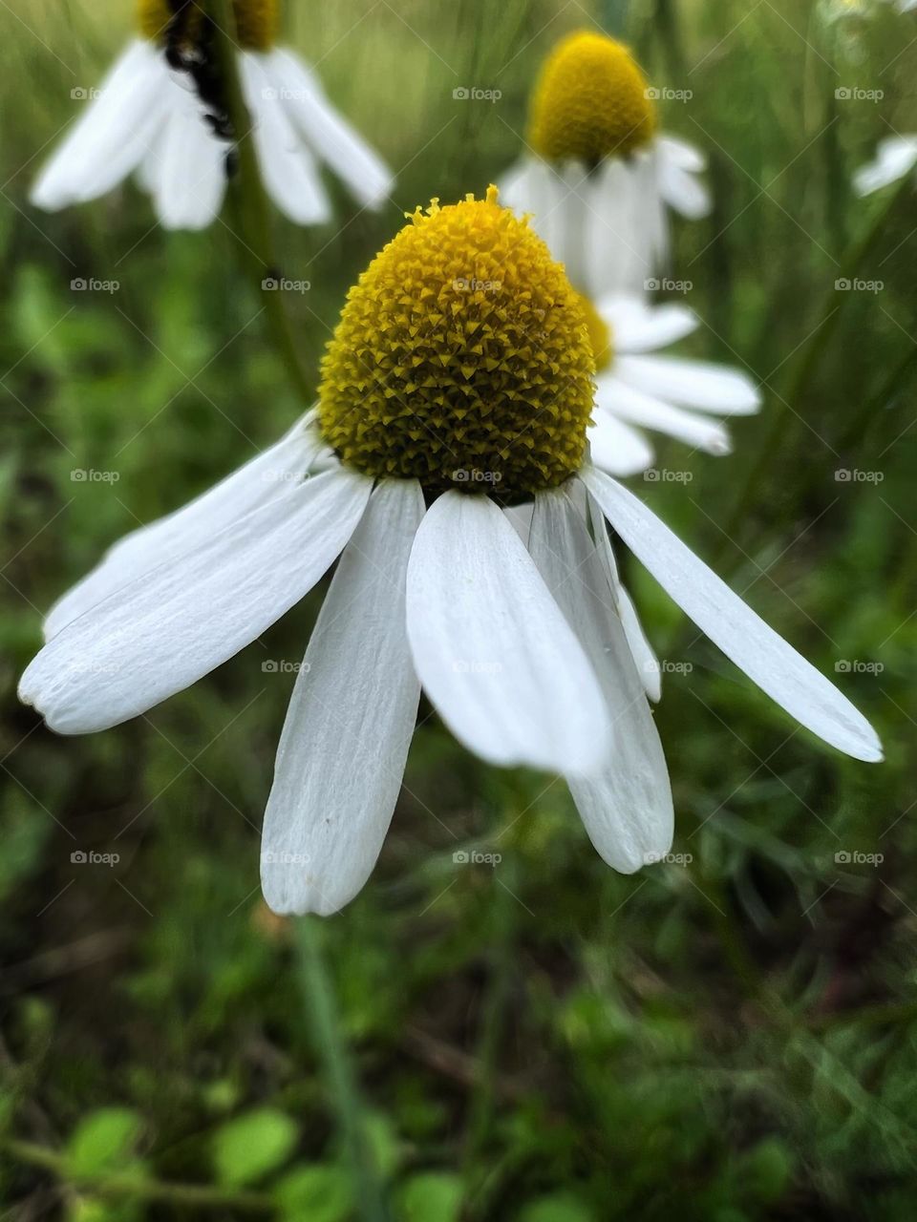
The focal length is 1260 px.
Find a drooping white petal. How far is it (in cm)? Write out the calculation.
Position in the image: (346, 721)
Edges: (302, 912), (397, 483)
Size in pixels = sqrt((397 - 302)**2 + (912 - 483)**2) = 439 px
True size ~ 1.2 cm
Distance = focal length * true size / size in pixels = 1260 * 1.2 / 439 = 3.4 cm
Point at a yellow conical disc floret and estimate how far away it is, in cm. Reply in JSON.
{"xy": [461, 358], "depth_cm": 3.7}
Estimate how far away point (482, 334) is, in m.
0.037
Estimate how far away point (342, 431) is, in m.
0.039
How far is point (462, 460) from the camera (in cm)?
3.7
